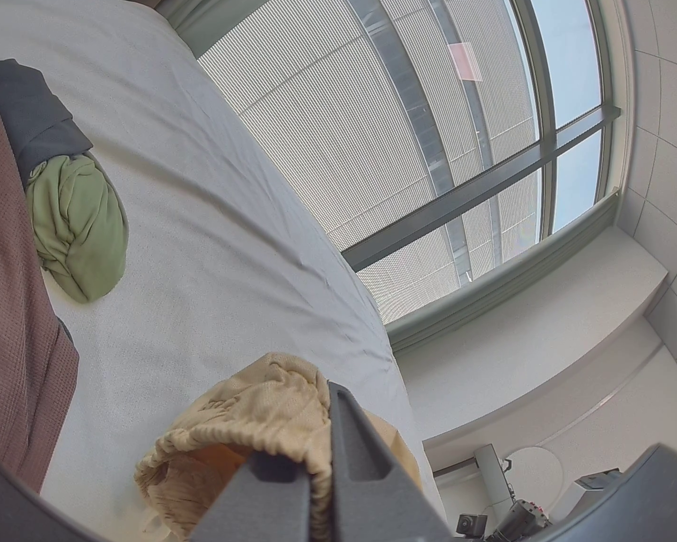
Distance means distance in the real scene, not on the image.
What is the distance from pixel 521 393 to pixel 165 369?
2257 mm

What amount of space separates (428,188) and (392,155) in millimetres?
343

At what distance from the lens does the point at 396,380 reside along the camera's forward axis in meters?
1.093

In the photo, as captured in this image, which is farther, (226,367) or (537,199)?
(537,199)

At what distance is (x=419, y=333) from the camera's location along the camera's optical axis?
1.962m

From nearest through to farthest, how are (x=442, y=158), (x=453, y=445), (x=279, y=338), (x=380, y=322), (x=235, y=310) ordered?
(x=235, y=310), (x=279, y=338), (x=442, y=158), (x=380, y=322), (x=453, y=445)

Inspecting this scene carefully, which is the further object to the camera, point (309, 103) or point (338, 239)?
point (338, 239)

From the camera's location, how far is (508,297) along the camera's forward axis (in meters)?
1.938

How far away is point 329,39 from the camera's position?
801 millimetres

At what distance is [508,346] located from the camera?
5.853 feet

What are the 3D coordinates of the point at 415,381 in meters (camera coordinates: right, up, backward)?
(0.666, -0.946, -1.980)

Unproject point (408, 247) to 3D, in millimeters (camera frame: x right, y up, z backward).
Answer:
(452, 147, -1556)

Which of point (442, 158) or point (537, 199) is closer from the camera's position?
point (442, 158)

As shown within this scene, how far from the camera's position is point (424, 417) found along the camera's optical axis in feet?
5.893

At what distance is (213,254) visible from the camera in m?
0.337

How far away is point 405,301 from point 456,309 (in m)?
0.432

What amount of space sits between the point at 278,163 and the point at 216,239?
925 millimetres

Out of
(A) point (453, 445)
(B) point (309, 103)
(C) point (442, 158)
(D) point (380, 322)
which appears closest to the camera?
(B) point (309, 103)

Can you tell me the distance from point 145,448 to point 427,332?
205.7cm

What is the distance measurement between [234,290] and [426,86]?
4.326 feet

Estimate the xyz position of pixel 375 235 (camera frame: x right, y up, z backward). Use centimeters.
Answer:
(23.8, 22.3, -155.9)

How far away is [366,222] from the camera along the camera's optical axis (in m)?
1.491

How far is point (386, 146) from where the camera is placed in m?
1.196
